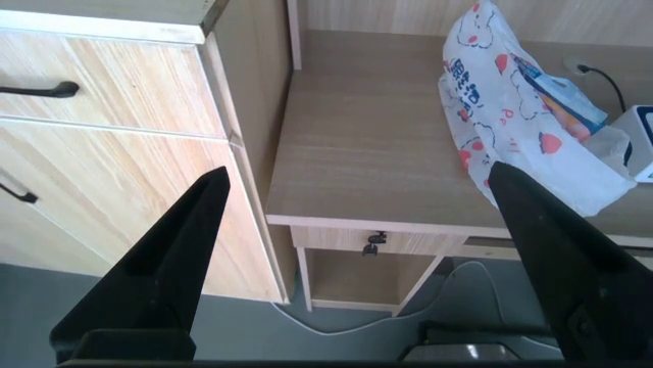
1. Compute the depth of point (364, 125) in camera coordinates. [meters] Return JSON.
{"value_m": 0.588}
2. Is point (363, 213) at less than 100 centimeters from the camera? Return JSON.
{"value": true}
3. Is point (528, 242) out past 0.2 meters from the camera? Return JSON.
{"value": false}
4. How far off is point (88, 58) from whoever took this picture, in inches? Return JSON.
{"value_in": 13.2}
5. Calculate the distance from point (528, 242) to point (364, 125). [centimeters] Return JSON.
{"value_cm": 50.0}
